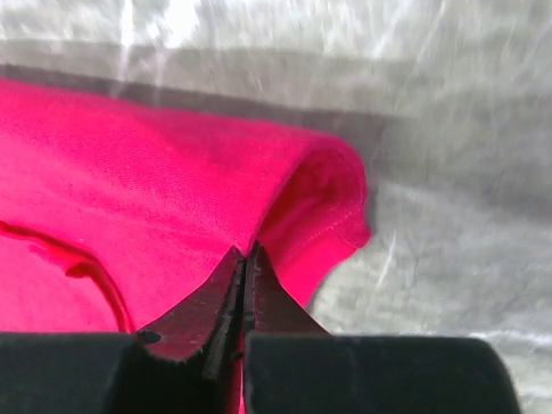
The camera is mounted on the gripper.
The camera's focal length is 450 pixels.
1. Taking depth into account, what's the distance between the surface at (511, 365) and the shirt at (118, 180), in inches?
7.2 inches
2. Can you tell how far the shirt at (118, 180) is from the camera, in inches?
7.4 inches
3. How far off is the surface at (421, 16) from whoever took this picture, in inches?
5.7 inches
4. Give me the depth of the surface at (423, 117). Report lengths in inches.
6.2 inches
